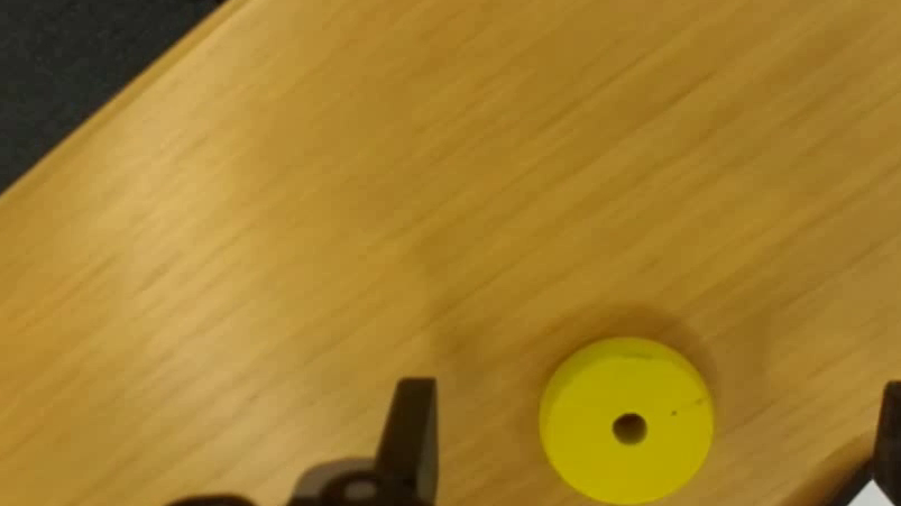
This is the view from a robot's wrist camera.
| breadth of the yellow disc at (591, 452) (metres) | 0.037 |
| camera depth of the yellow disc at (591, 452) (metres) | 0.174 |
